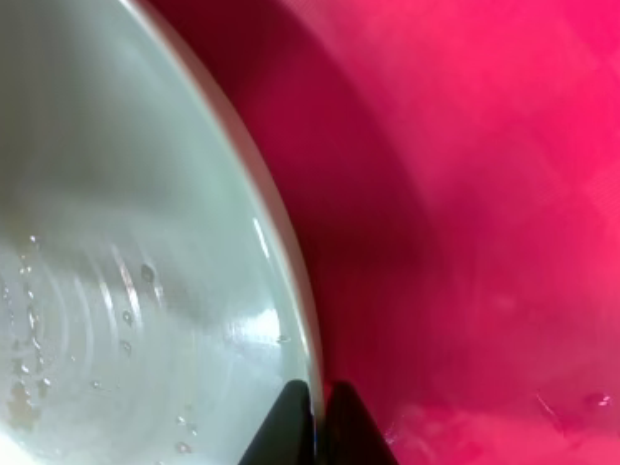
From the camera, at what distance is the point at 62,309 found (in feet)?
0.398

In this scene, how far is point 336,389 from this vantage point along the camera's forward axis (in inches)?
3.45

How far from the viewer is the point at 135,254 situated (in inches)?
4.24

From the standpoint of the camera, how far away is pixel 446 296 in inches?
3.59

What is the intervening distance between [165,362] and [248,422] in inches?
0.84

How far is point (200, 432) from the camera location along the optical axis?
0.390 ft

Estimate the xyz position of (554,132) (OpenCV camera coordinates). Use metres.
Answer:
(0.035, -0.014, 0.076)

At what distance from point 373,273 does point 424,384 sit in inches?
0.91

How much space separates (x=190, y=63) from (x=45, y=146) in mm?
38

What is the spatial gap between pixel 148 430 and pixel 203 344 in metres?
0.031

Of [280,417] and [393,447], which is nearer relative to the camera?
[280,417]

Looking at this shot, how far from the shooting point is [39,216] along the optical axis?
11.4 cm

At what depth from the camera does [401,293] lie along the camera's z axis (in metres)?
0.094

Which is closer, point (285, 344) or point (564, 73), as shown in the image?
point (564, 73)

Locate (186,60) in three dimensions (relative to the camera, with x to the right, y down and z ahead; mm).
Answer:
(-21, -29, 91)

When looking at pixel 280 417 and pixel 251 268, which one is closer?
pixel 280 417

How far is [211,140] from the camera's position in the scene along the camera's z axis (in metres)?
0.092

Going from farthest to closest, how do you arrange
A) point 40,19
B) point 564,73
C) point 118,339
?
point 118,339 → point 40,19 → point 564,73

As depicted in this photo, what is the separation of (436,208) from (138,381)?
0.250ft

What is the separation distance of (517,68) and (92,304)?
0.095 metres

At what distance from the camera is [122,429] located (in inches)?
5.04

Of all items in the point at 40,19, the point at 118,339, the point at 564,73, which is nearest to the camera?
the point at 564,73

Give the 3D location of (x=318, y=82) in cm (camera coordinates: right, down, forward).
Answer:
(0.1, -2.4, 8.6)
